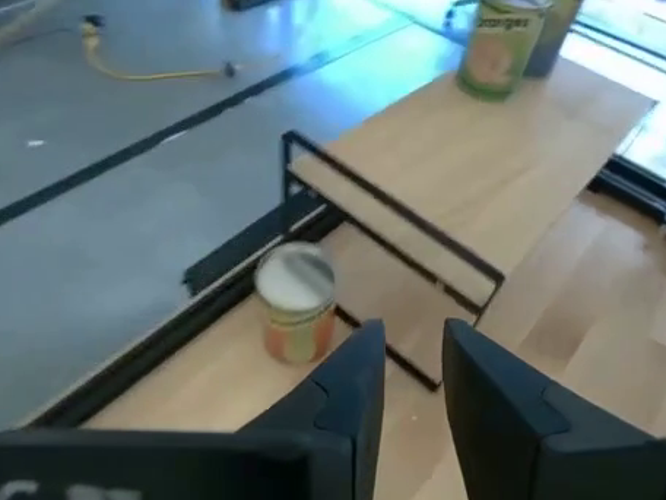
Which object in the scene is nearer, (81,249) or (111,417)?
(111,417)

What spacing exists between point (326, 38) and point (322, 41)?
4.5 cm

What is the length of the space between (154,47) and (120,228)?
1.149 metres

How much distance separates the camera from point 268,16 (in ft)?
8.571

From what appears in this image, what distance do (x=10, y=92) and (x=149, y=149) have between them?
685 millimetres

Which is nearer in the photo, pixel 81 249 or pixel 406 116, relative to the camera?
pixel 406 116

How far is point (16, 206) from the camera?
5.363 ft

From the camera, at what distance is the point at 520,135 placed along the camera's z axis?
459mm

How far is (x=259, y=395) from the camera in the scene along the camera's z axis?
0.424 meters

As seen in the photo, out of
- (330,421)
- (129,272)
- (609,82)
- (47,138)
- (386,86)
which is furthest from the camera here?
(386,86)

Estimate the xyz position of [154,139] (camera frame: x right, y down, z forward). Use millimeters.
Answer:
(-693, -430, 1899)

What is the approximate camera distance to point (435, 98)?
48.6 cm

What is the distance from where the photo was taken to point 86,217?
163.0 cm

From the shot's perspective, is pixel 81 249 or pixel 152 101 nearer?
pixel 81 249

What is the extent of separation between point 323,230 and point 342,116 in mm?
1651

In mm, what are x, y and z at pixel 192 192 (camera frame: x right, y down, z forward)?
(-501, -207, 1738)

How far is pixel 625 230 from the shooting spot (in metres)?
0.595

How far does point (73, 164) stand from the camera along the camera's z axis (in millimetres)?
1782

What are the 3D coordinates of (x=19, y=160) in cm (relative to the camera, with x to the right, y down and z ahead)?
(-112.4, -32.3, 177.6)

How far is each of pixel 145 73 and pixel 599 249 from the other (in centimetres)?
214.0

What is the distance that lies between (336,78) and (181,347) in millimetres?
2056

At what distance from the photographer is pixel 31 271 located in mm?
1477

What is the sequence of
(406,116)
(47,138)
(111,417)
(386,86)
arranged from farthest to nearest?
(386,86) > (47,138) > (406,116) > (111,417)
